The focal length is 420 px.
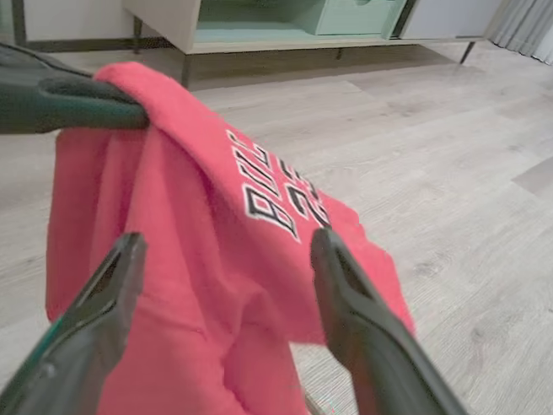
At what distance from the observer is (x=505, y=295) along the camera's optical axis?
1.03m

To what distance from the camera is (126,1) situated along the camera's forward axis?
135.7 cm

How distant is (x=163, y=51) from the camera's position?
62.04 inches

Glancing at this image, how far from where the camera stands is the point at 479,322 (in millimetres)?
930

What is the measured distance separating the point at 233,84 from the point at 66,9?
0.62m

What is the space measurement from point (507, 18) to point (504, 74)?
35.87 inches

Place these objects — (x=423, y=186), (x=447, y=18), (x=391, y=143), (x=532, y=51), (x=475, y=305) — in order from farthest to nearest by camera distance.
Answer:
(x=532, y=51)
(x=447, y=18)
(x=391, y=143)
(x=423, y=186)
(x=475, y=305)

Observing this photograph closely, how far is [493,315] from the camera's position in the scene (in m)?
0.96

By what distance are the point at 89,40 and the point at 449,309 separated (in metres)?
1.38

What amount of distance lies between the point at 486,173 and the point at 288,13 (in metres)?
0.92

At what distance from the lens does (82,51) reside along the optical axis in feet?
4.58

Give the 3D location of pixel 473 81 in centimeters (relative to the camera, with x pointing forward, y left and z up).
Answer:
(245.2, -109.4, 70.7)

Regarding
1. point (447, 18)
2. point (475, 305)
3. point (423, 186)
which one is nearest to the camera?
point (475, 305)

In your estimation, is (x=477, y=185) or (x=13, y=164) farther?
(x=477, y=185)

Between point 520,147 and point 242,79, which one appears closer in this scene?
point 242,79

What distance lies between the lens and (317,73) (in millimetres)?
1831

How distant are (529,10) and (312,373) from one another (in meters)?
3.65

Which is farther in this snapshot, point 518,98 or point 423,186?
point 518,98

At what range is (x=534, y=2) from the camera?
327.1cm

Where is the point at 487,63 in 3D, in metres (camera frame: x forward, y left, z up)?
(2.924, -1.403, 0.963)

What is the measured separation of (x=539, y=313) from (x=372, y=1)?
1.23 m

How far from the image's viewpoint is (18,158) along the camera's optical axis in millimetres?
878

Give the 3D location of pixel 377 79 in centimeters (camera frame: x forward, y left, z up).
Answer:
(199.5, -46.6, 59.4)
